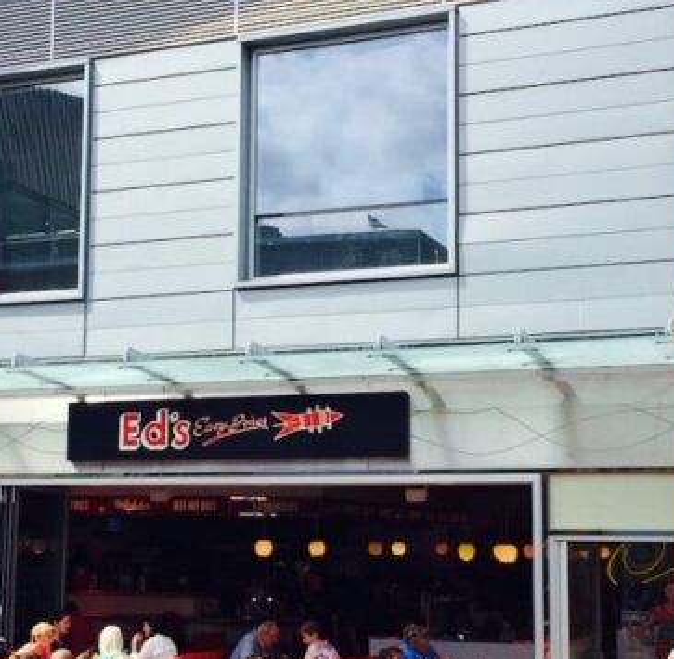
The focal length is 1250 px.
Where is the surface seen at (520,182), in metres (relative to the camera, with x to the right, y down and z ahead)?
(1.73, -1.37, 11.89)

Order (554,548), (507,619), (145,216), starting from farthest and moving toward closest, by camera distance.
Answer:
(507,619), (145,216), (554,548)

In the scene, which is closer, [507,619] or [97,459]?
[97,459]

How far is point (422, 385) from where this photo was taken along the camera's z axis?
466 inches

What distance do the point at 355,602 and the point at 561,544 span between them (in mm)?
9409

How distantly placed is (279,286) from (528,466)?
314cm

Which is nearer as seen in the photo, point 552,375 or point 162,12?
point 552,375

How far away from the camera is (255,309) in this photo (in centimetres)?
1267

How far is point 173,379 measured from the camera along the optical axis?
12426mm

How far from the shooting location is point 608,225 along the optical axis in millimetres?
11495

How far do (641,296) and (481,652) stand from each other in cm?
571

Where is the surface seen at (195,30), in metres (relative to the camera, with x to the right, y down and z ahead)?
(-1.49, -3.14, 13.42)

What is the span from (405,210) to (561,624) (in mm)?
4269

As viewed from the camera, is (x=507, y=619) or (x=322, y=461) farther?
(x=507, y=619)

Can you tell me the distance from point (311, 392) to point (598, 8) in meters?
4.51

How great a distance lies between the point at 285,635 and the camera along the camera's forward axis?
64.3 ft

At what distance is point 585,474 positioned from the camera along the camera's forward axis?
1113 centimetres

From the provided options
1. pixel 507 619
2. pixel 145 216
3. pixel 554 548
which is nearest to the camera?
pixel 554 548

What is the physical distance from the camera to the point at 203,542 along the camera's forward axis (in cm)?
2128

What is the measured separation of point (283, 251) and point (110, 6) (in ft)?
11.4

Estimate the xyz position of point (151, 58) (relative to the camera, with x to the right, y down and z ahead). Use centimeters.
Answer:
(-198, -289, 1356)

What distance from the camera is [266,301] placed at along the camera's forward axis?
12645mm

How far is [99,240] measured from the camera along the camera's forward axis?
13.4 metres
